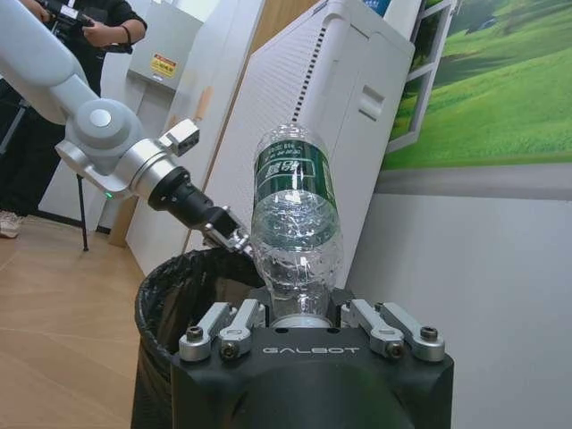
**Compared with the point at (560, 261), is the point at (93, 296) farther from the camera?**
Yes

**Checking: how far is the point at (92, 192) from the point at (470, 150)? No need to be exact.**
About 2.9 m

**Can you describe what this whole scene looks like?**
A black gripper marked GALBOT holds an upside-down clear plastic bottle with a green label, next to a bin lined with a black bag. A white robot arm reaches in from the upper left, and a person in dark clothes stands behind it. There is also a tall white appliance, a light wood-toned floor and a picture of green grassy hills on the wall.

**Are the camera and the yellow sign near (162, 64) less than 2 m apart?**
No

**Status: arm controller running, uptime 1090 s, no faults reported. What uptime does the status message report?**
1090 s

**If you stretched a string from the yellow sign near (162, 64) straight to the point at (93, 296), how long would it be? No need to be exact.**
About 2.3 m

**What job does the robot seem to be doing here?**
Probably throwing away a plastic bottle

